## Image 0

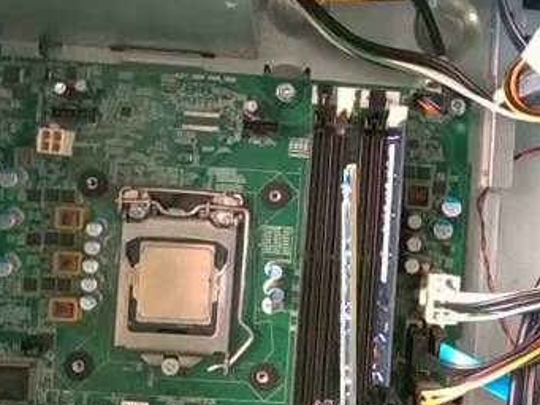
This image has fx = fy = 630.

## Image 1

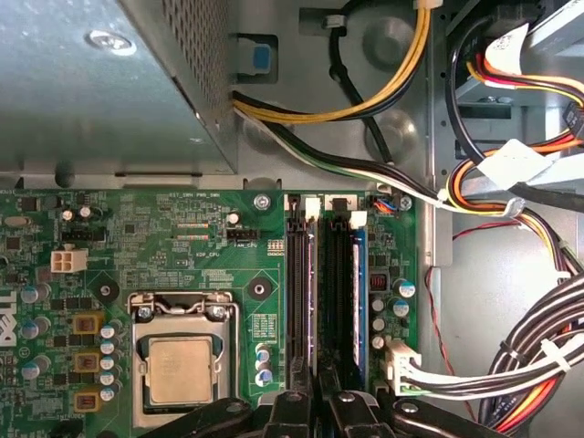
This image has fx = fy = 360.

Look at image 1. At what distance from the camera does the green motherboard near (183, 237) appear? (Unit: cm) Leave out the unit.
18
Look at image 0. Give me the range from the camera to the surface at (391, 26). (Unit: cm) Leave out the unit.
27
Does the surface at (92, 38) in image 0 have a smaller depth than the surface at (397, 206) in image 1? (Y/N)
N
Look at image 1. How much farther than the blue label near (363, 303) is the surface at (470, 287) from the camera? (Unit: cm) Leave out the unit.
5
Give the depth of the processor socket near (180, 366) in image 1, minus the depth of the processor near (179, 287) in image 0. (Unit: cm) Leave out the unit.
-8
